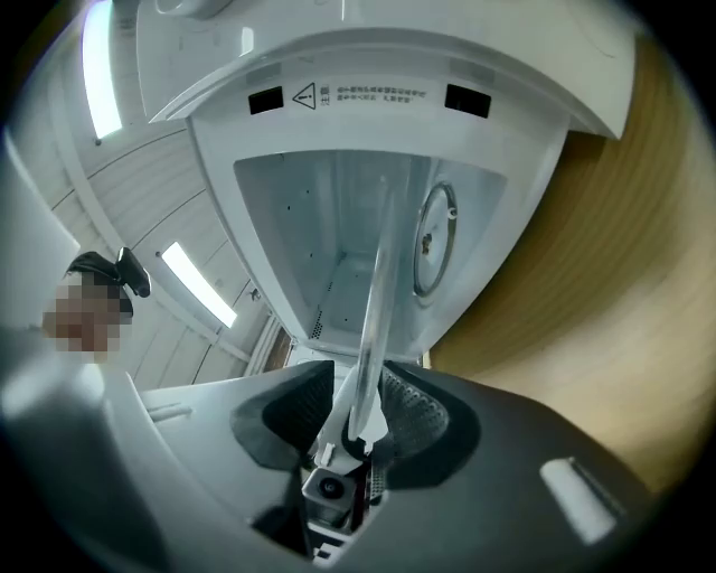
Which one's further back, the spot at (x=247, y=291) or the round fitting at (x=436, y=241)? Farther: the spot at (x=247, y=291)
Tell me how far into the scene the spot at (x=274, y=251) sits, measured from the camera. The spot at (x=274, y=251) sits about 0.151 meters away.
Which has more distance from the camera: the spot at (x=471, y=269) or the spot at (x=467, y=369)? The spot at (x=467, y=369).
